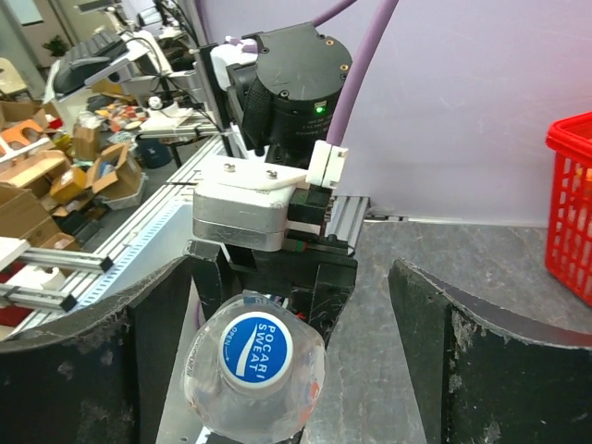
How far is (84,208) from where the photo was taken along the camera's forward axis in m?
2.485

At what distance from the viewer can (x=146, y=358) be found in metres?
0.104

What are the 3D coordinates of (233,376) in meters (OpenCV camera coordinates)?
(-0.024, 0.060, 0.142)

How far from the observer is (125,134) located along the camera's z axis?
3.179 meters

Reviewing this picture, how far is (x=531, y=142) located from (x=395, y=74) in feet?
0.874

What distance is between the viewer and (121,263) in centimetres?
78.4

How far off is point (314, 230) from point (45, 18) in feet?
18.450

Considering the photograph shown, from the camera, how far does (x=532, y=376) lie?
6.2cm

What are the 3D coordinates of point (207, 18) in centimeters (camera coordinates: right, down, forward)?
(-16.3, -38.6, 67.6)

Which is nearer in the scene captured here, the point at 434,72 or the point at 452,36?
the point at 452,36

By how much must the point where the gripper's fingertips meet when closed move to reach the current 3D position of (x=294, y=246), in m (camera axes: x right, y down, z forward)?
(0.002, -0.004, 0.058)

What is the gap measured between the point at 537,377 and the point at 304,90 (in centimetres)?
17.3

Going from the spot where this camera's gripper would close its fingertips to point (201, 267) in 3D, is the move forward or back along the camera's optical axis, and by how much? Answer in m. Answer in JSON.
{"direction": "forward", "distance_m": 0.065}

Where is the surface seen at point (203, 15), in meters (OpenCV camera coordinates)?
(-0.170, -0.391, 0.676)

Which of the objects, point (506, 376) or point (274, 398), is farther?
point (274, 398)

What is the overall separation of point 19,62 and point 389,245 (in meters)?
5.575

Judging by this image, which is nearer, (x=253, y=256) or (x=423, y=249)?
(x=253, y=256)

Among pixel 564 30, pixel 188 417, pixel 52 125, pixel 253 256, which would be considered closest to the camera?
pixel 253 256

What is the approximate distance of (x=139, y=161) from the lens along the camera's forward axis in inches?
116.54

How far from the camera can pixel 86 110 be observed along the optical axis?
4.041 metres

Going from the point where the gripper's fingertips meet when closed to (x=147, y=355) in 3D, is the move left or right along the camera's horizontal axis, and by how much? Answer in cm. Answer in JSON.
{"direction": "left", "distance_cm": 4.1}

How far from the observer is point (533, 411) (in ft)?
0.209

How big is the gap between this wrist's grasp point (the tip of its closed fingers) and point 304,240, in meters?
0.064

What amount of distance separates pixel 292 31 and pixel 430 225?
0.568 m

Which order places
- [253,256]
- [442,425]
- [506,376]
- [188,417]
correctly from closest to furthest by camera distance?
[506,376] < [442,425] < [253,256] < [188,417]

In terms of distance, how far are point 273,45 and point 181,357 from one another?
0.501 m

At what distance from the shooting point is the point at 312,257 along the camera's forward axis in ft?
0.681
